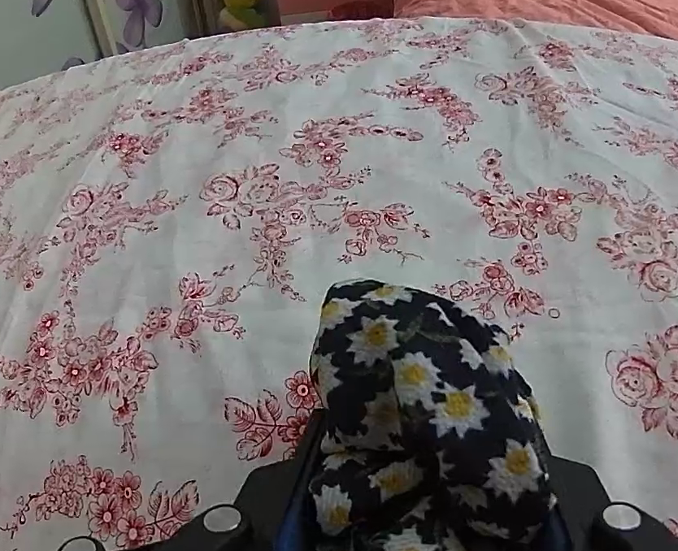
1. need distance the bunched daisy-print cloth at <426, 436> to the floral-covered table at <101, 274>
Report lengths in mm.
Approximately 153 millimeters.
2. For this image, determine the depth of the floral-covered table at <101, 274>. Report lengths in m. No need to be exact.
Approximately 0.18 meters.
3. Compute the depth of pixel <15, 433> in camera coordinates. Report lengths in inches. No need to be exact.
Approximately 6 inches.
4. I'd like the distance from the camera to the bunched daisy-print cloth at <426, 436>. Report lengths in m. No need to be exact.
Approximately 0.08 meters.
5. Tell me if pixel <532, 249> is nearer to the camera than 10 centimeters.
No.
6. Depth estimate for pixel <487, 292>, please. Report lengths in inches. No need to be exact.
Approximately 6 inches.
